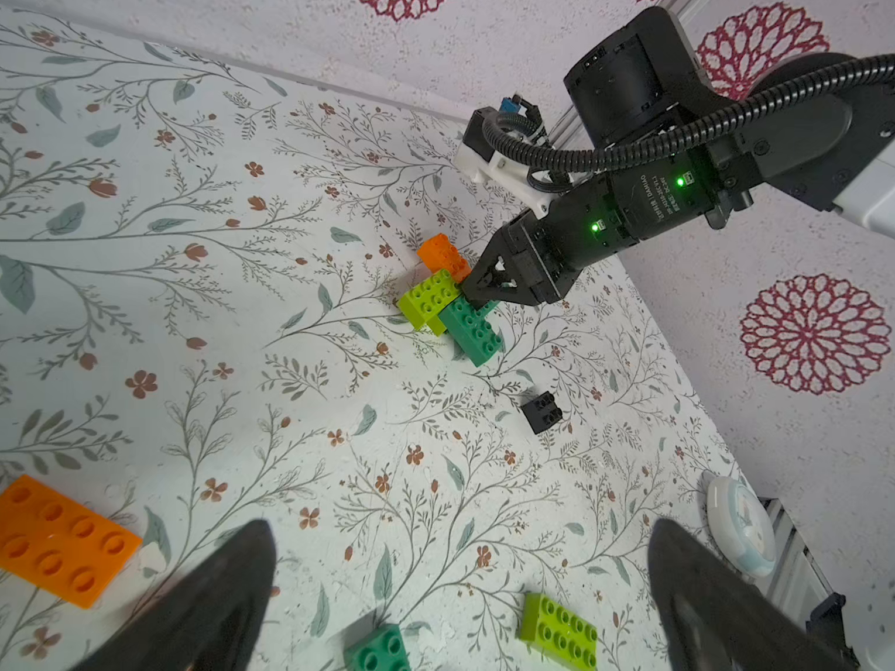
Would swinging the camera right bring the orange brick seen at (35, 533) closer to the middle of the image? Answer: no
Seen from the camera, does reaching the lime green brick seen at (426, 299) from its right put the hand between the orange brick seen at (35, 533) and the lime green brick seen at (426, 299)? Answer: no
